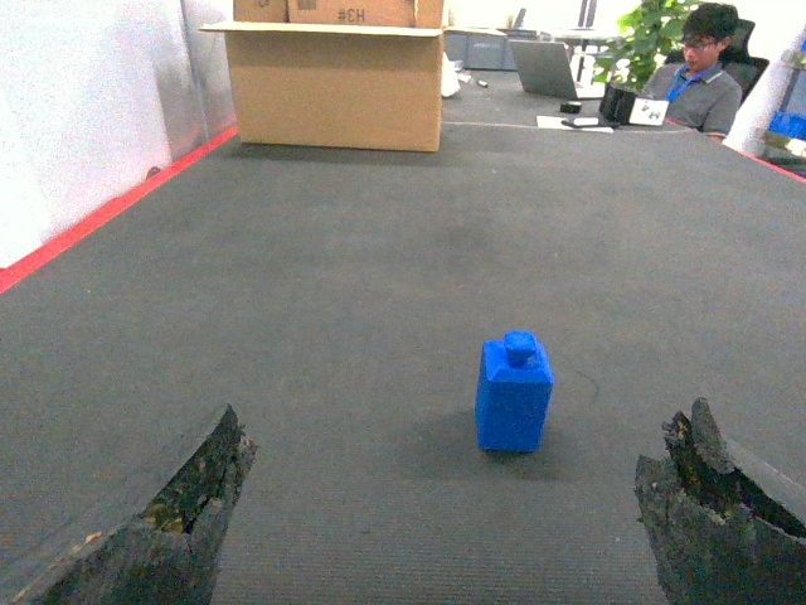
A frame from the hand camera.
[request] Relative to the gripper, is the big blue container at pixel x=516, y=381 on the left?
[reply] No
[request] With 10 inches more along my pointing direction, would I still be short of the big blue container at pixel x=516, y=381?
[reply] No
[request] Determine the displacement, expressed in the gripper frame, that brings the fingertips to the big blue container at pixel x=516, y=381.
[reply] 2.5 inches right; 5.8 inches down; 8.0 inches forward
